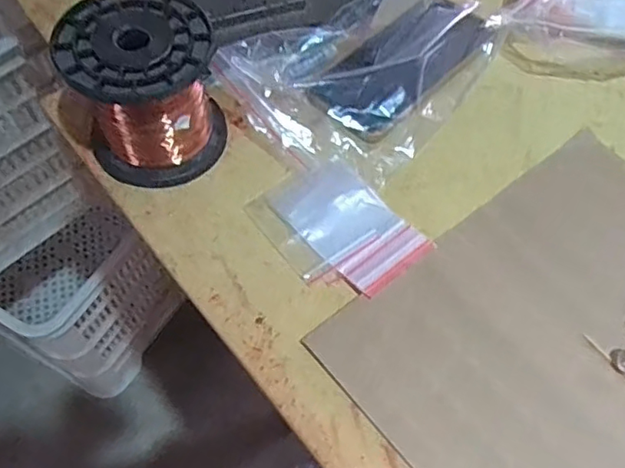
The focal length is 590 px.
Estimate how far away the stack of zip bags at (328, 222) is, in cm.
40.1
